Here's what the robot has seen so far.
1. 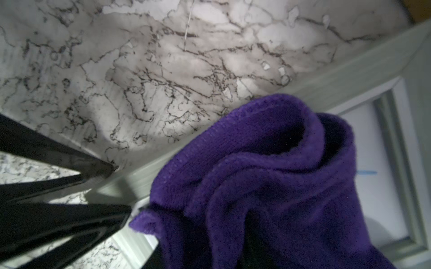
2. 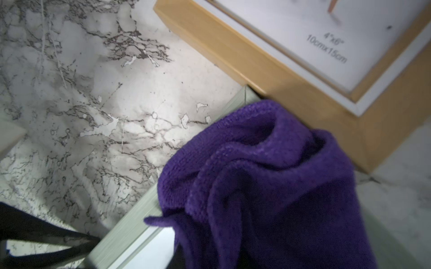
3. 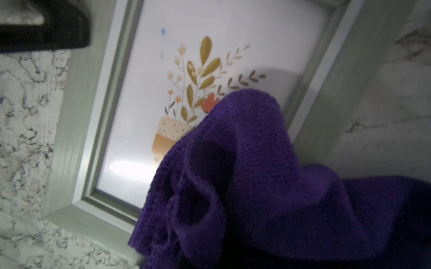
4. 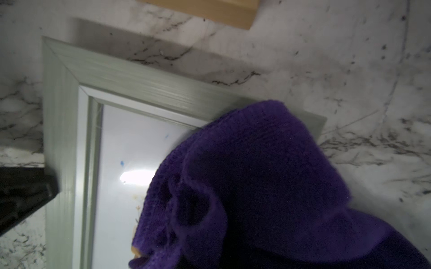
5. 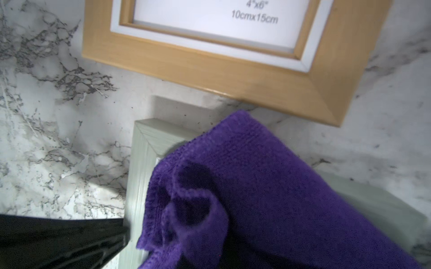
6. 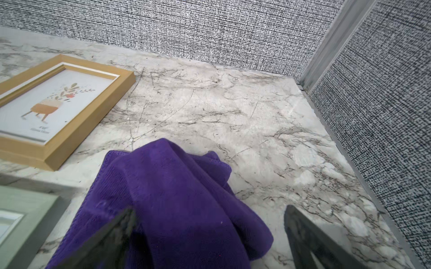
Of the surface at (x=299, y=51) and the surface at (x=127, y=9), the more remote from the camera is the surface at (x=299, y=51).
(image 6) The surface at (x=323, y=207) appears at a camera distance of 7.7 inches.
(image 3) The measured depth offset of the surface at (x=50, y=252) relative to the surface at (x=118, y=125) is 1.3 inches.
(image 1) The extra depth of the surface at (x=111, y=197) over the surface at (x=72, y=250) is 1.3 inches.
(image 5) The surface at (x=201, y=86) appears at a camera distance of 3.0 inches.
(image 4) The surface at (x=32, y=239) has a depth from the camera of 5.1 inches.
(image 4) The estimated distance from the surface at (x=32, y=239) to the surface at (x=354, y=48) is 10.4 inches.
